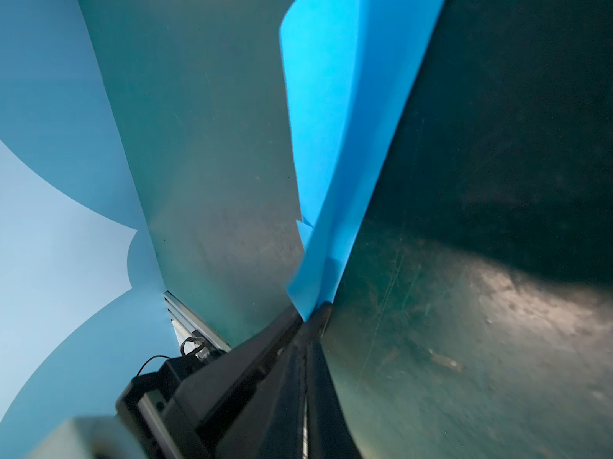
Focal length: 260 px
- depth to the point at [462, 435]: 13.9 centimeters
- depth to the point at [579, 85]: 7.3 centimeters
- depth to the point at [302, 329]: 13.6 centimeters
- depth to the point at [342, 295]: 17.1 centimeters
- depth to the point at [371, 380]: 17.6 centimeters
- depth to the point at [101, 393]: 59.2 centimeters
